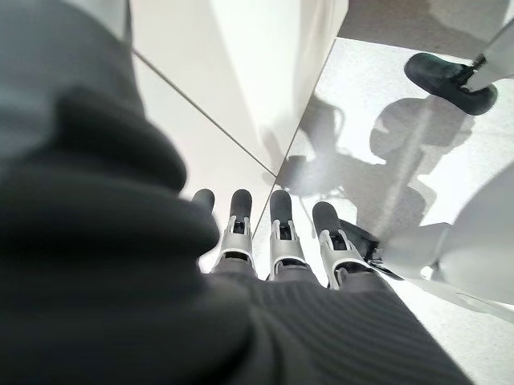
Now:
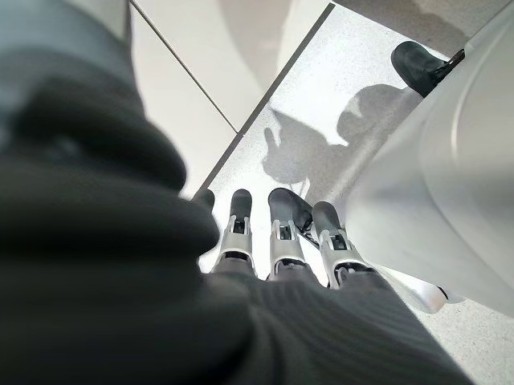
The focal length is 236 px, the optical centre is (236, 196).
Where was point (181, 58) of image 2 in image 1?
[232, 135]
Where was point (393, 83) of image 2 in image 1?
[414, 94]
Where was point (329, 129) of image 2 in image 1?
[363, 150]
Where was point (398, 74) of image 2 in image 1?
[417, 85]
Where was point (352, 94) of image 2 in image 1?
[376, 113]
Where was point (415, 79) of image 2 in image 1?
[436, 87]
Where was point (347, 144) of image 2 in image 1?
[385, 162]
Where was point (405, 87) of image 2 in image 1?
[427, 95]
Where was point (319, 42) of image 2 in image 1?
[330, 75]
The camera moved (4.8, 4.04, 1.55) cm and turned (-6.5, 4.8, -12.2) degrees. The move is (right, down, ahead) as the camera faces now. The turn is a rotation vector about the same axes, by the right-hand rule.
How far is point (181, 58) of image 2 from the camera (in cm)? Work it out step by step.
Match in image 1: (232, 135)
Lens distortion: small
Without the rotation = (232, 135) rotated by (6.5, -4.8, 12.2) degrees = (228, 104)
Disparity in x = 228 − 181 = 47 px
Pixels from centre = 228 − 236 = -8 px
Depth = (focal length × move right − pixels from centre × move ahead) / disparity = (236 × 4.8 − (-8) × 1.55) / 47 = (1132.8 − (-12.4)) / 47 = 1145.2 / 47 = 24.4 cm
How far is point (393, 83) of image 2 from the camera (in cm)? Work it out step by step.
Match in image 1: (414, 94)
Lens distortion: small
Without the rotation = (414, 94) rotated by (6.5, -4.8, 12.2) degrees = (412, 107)
Disparity in y = 107 − 83 = 24 px
Pixels from centre = 107 − 196 = -89 px
Depth = (focal length × move down − pixels from centre × move ahead) / disparity = (236 × 4.04 − (-89) × 1.55) / 24 = (953.44 − (-137.95)) / 24 = 1091.39 / 24 = 45.5 cm
